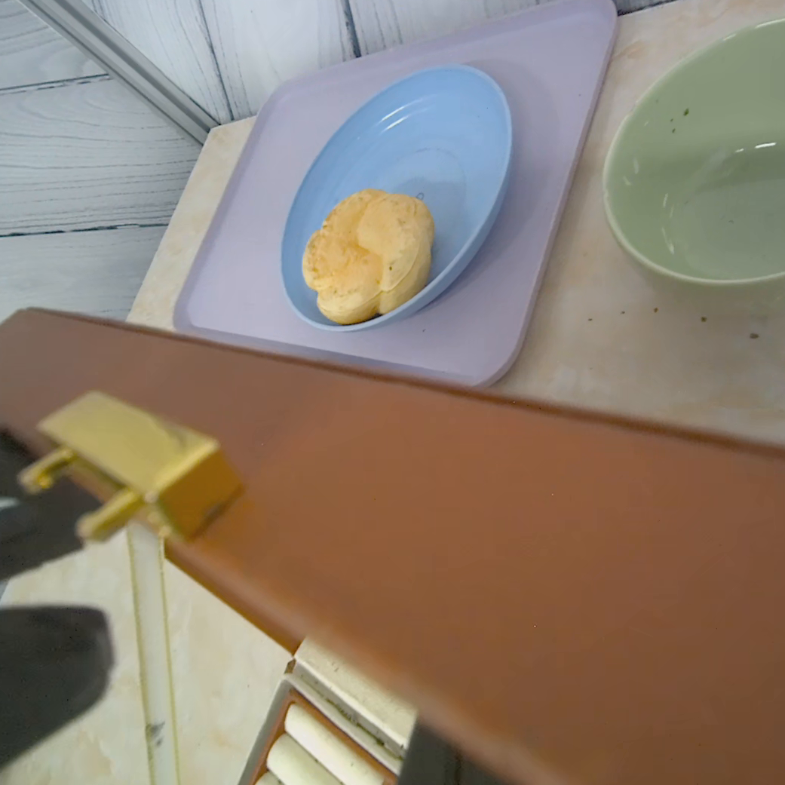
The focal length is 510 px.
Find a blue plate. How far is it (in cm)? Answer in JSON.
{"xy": [422, 144], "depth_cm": 36.9}
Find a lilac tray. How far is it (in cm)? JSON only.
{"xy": [543, 50], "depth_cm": 34.0}
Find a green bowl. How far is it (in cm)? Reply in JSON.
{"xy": [774, 157], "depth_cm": 22.8}
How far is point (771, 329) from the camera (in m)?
0.221
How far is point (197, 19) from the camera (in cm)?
47.6
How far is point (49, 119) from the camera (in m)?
0.517
